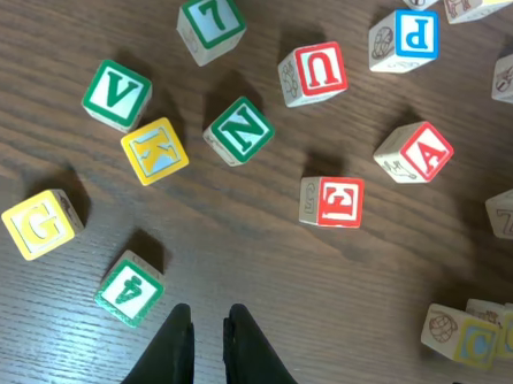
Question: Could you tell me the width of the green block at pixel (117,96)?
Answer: 3.2cm.

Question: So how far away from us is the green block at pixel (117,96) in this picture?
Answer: 20.9cm.

